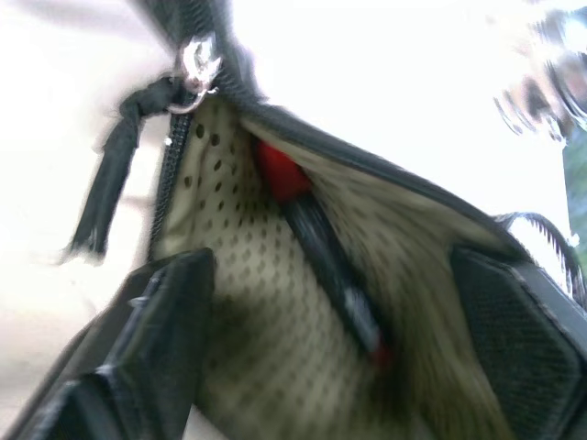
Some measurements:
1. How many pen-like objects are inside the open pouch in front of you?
One
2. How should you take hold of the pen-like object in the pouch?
Grip it gently around the middle of its barrel and lift it out without snagging the fabric or zipper.
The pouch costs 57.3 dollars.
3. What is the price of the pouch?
57.3 dollars
4. From where the camera is, is the red marker at (316, 248) the more distant one compared to point (398, 264)? Write 1 for yes and 0 for no.
1
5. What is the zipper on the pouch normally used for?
Opening and closing the pouch
